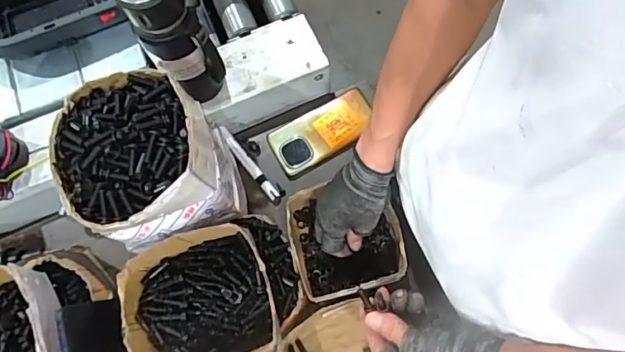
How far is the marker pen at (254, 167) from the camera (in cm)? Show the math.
Edges: (218, 127), (281, 201)
Real span across the view ≈ 14.4 cm
Apparent span = √((281 − 218)² + (201 − 127)²) = 97 px
Focal length ≈ 490 px
Distance from the camera = focal length × real span / apparent span = 490 × 14.4 / 97 = 72.7 cm
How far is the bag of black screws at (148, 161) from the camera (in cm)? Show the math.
Edges: (59, 197), (224, 138)
Real span across the view ≈ 19.4 cm
Apparent span = √((224 − 59)² + (197 − 138)²) = 175 px
Distance from the camera = focal length × real span / apparent span = 490 × 19.4 / 175 = 54.3 cm
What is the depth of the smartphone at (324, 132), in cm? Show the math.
Edges: (275, 157), (369, 105)
Real span across the view ≈ 16.3 cm
Apparent span = √((369 − 275)² + (157 − 105)²) = 107 px
Distance from the camera = focal length × real span / apparent span = 490 × 16.3 / 107 = 74.6 cm
